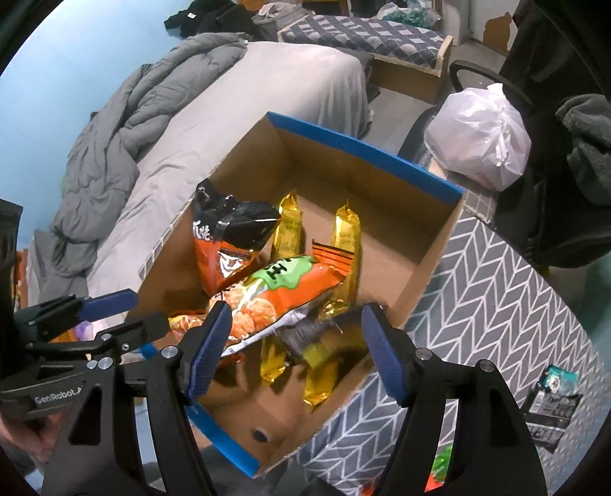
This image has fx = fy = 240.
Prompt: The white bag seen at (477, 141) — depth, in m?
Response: 0.334

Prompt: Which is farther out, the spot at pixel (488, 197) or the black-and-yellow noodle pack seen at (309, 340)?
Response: spot at pixel (488, 197)

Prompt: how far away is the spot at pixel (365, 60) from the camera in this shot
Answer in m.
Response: 0.952

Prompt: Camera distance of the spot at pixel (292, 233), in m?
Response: 0.267

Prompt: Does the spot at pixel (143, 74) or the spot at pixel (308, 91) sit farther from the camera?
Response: spot at pixel (143, 74)

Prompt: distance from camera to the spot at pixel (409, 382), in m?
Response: 0.062

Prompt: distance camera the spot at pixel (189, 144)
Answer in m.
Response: 0.842

